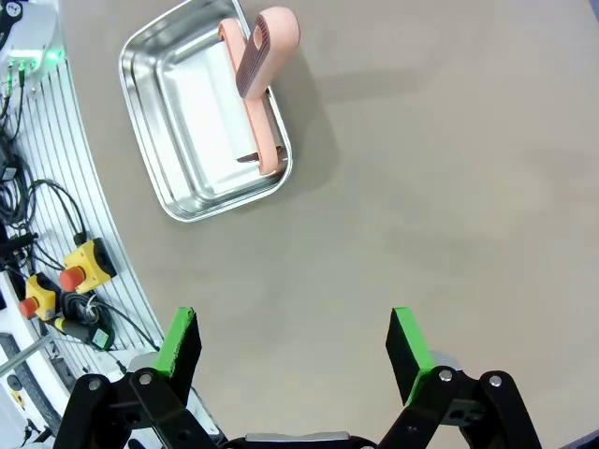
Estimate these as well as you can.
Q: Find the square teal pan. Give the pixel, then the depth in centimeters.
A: The camera can't see the square teal pan from here.
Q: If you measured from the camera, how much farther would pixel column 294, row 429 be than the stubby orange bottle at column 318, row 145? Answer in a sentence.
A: No stubby orange bottle in view, so I can't say.
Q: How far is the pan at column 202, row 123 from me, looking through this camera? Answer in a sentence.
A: The pan at column 202, row 123 appears at a camera distance of 31.4 centimetres.
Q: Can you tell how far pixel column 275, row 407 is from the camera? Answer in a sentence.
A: From the viewpoint of this photo, pixel column 275, row 407 is 38.8 centimetres away.
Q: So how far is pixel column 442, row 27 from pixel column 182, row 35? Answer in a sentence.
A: In the real scene, pixel column 442, row 27 and pixel column 182, row 35 are separated by 24.3 centimetres, point to point.
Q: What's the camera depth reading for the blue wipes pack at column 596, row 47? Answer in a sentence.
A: This photo doesn't show any blue wipes pack.
